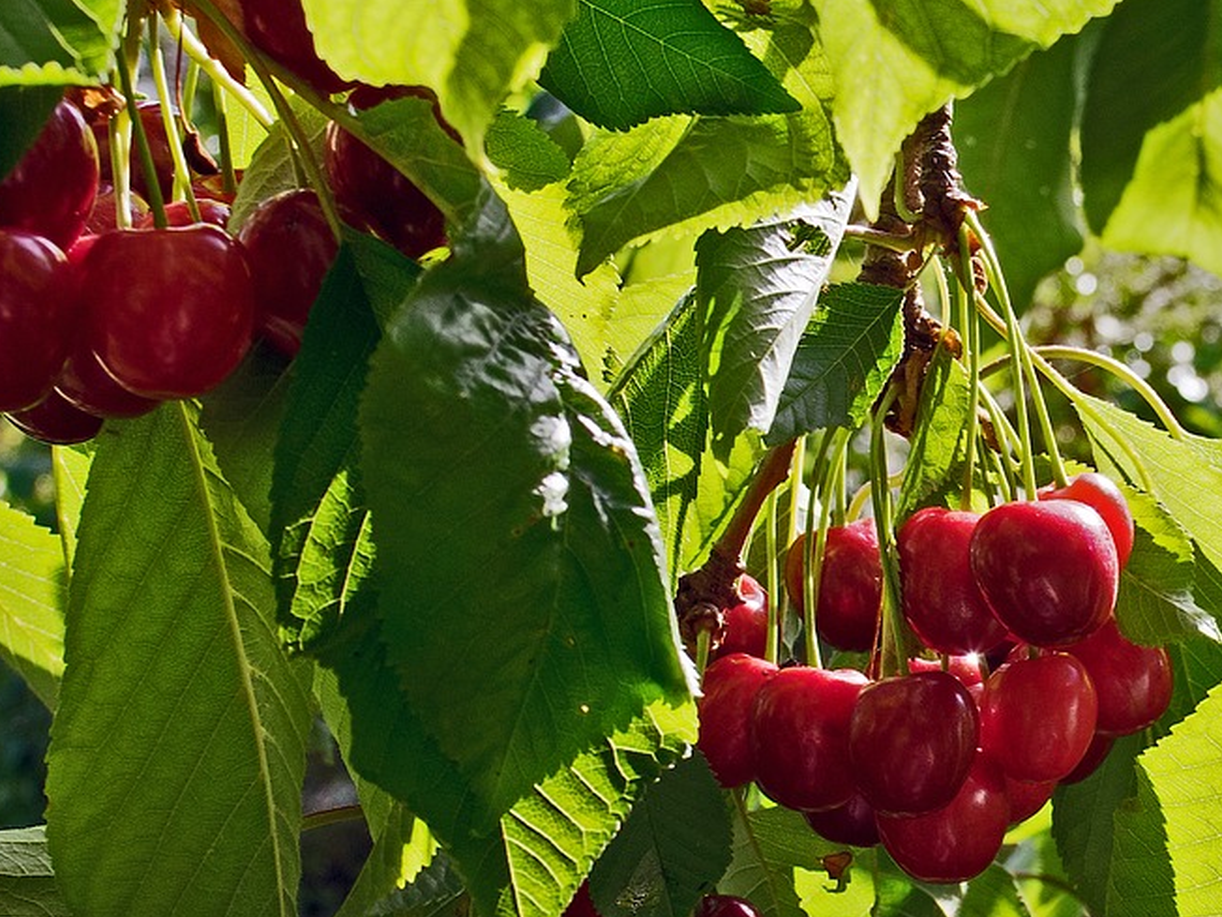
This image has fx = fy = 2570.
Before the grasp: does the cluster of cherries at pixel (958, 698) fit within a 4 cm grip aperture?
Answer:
no
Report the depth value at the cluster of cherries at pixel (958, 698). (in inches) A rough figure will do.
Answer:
15 in
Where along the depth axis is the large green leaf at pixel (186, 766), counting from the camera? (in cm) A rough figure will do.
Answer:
36 cm
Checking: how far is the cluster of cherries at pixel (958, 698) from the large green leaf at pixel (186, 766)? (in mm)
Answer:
109 mm
